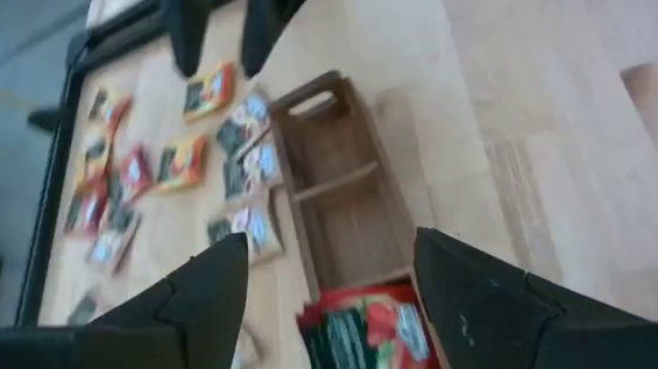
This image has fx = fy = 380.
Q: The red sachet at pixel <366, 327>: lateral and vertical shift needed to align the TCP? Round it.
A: 3 centimetres to the right and 11 centimetres down.
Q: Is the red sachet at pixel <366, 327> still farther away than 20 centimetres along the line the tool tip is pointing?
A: no
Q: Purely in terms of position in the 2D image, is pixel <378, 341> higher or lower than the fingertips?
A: Lower.
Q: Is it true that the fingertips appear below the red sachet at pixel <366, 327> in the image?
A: No.
